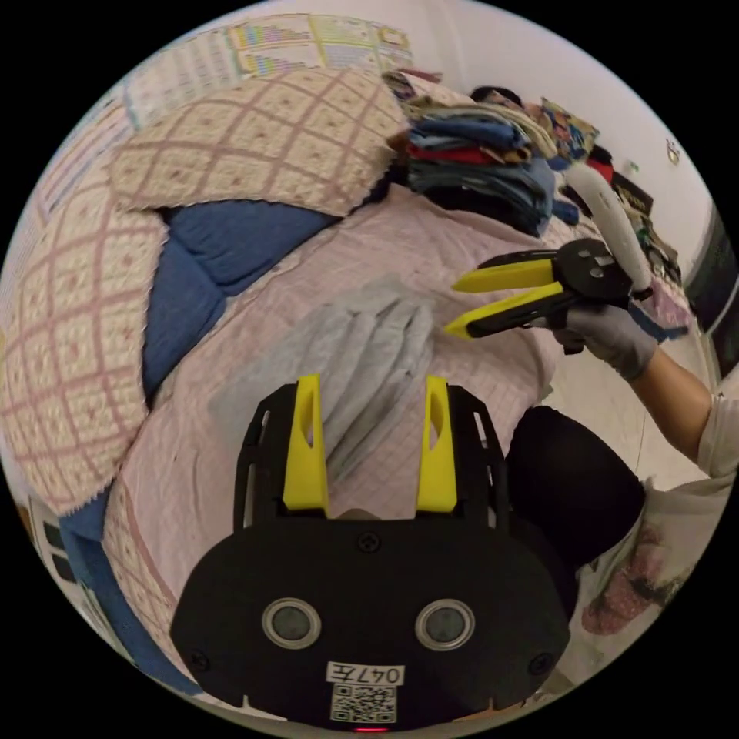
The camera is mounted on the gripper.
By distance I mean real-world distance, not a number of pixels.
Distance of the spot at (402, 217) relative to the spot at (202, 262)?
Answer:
79.3 cm
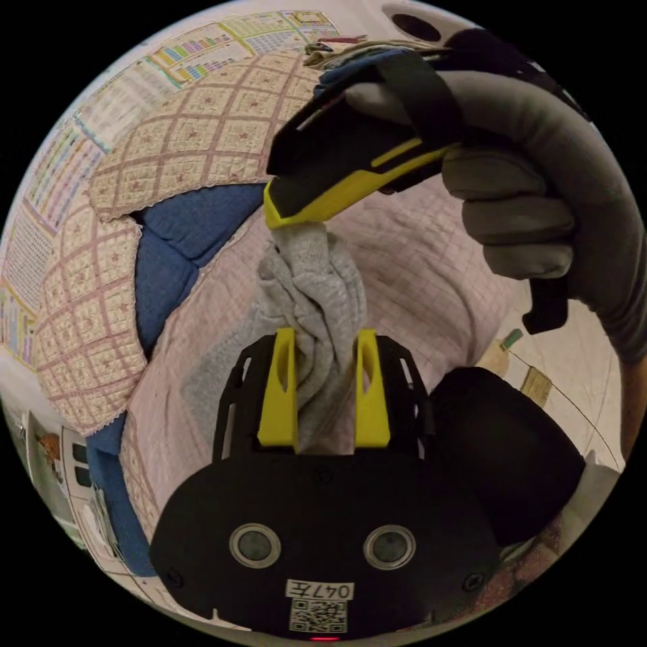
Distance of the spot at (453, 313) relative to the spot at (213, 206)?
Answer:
91.4 cm
